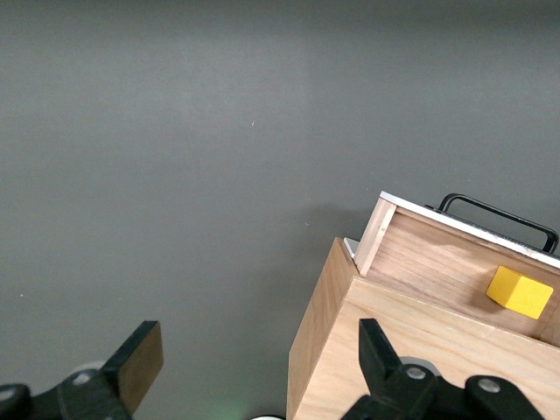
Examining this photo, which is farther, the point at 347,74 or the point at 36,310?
the point at 36,310

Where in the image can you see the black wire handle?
(499,220)

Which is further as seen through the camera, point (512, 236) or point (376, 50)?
point (512, 236)

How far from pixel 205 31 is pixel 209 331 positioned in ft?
1.811

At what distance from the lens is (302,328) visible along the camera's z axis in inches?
24.69

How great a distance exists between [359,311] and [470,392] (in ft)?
1.125

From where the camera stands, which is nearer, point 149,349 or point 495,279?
point 149,349

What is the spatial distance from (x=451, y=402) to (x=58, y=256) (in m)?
0.744

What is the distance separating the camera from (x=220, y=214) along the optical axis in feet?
2.064

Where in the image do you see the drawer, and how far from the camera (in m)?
[455,254], 0.496 m

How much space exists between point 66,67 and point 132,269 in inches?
14.94

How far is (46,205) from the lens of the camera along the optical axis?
0.639 metres

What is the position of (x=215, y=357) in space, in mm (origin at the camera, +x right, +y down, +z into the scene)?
(-136, 292, 687)

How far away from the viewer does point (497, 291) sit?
1.580 feet

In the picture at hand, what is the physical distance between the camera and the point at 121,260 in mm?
655

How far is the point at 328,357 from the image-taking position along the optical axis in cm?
44.2

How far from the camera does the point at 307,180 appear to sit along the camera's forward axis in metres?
0.610

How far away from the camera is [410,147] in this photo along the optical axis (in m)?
0.591

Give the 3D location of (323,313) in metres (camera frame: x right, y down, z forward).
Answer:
(0.061, 0.151, 0.511)
